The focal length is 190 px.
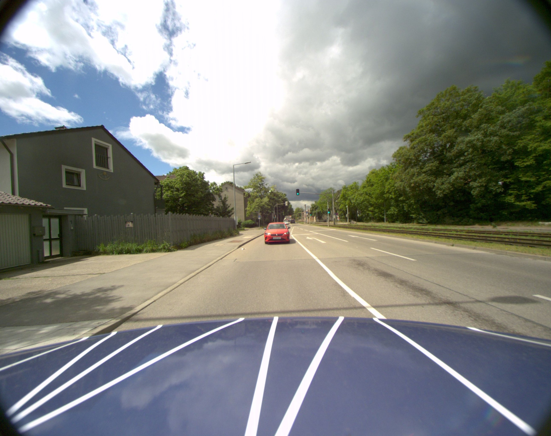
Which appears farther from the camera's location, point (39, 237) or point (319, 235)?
point (319, 235)

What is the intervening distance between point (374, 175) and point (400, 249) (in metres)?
43.9

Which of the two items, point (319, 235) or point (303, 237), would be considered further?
point (319, 235)

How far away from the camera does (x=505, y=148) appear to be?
1851 centimetres

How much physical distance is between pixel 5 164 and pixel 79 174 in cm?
298

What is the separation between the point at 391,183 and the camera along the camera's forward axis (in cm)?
3487

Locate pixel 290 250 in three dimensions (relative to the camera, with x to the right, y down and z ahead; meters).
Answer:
(0.76, 1.66, 10.52)

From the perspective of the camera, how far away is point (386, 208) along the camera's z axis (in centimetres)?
3976

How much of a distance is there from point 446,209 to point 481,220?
365cm

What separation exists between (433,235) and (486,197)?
1470 centimetres

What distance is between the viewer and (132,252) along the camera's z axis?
32.3 feet

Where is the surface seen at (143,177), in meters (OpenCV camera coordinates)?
(-12.22, -3.97, 17.82)

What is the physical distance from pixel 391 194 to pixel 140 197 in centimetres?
4006

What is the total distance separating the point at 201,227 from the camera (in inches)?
542

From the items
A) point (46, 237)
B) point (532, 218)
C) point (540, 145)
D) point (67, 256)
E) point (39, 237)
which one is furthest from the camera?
point (532, 218)

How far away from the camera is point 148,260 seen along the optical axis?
8743mm

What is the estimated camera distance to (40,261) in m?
8.45

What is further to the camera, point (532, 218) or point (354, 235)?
point (532, 218)

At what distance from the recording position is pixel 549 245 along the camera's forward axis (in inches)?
345

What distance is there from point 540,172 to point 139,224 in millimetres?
32805

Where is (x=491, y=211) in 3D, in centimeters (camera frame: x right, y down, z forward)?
(2463, -97, 2218)

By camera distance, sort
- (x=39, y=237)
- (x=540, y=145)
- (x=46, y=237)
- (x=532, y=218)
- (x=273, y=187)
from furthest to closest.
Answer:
1. (x=273, y=187)
2. (x=532, y=218)
3. (x=540, y=145)
4. (x=46, y=237)
5. (x=39, y=237)

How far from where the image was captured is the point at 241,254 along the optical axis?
10025 mm
